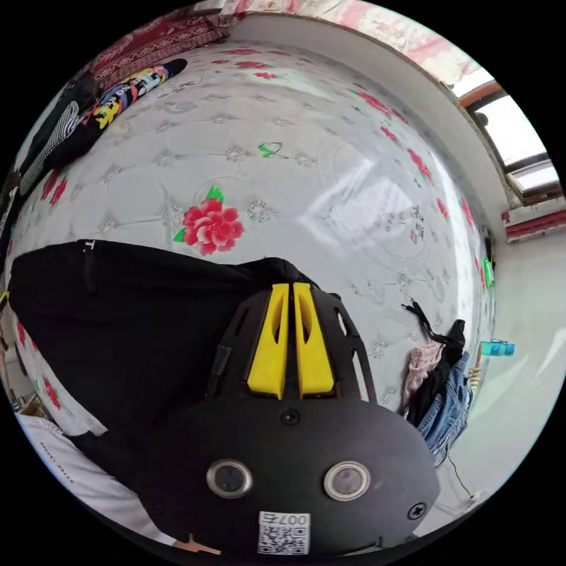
Would you say pixel x=271, y=244 is behind pixel x=371, y=190, depth-wise, from the camera's view? Answer yes or no.
no
Is pixel x=220, y=242 nearer the camera than pixel x=414, y=269, or is it the reverse?
pixel x=220, y=242
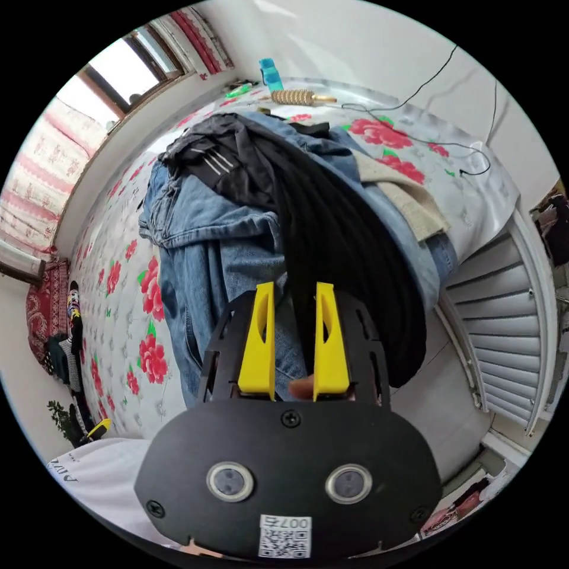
Would you say pixel x=352, y=170 is behind pixel x=254, y=379, depth-wise, from the camera's view? Answer yes or no.
yes
Is pixel x=160, y=173 nearer the camera than pixel x=323, y=368, or is it the reverse?
pixel x=323, y=368
